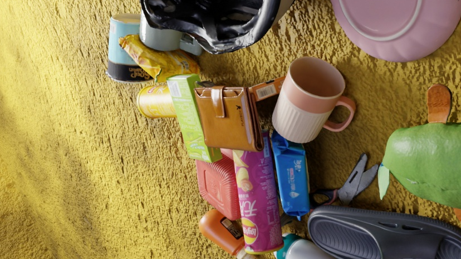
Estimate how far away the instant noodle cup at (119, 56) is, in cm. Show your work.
Endpoints: (116, 14), (131, 82)
True span ≈ 14.1 cm
Apparent span = √((131 − 116)² + (82 − 14)²) = 70 px
Focal length ≈ 510 px
Depth = focal length × true span ÷ apparent span = 510 × 14.1 ÷ 70 = 102.7 cm
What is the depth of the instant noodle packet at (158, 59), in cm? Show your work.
Endpoints: (119, 43), (199, 71)
True span ≈ 16.1 cm
Apparent span = √((199 − 119)² + (71 − 43)²) = 85 px
Depth = focal length × true span ÷ apparent span = 510 × 16.1 ÷ 85 = 96.6 cm
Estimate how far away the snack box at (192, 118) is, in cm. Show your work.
Endpoints: (181, 74), (207, 162)
True span ≈ 16.2 cm
Apparent span = √((207 − 181)² + (162 − 74)²) = 92 px
Depth = focal length × true span ÷ apparent span = 510 × 16.2 ÷ 92 = 89.8 cm
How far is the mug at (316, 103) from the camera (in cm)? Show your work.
Endpoints: (306, 56), (306, 143)
True span ≈ 12.9 cm
Apparent span = 143 − 56 = 87 px
Depth = focal length × true span ÷ apparent span = 510 × 12.9 ÷ 87 = 75.6 cm
